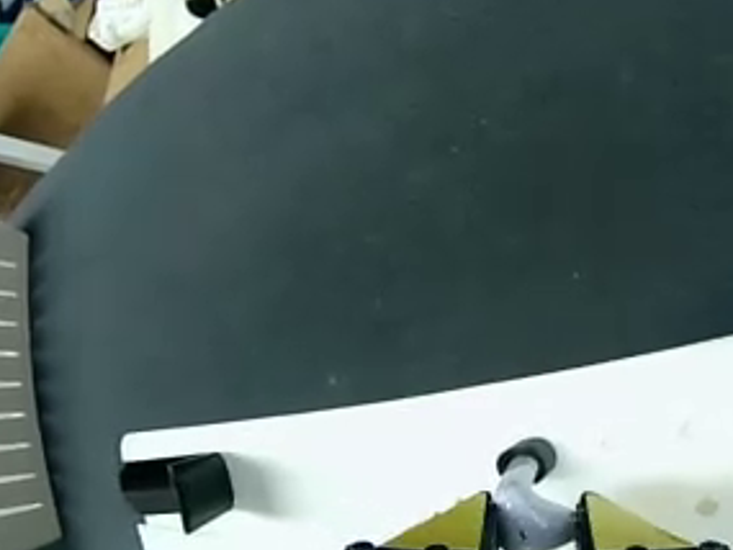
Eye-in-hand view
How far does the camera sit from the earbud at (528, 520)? 9.1 cm
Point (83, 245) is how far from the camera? 28.8 cm
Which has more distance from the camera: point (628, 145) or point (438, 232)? Point (438, 232)
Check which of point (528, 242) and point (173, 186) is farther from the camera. Point (173, 186)
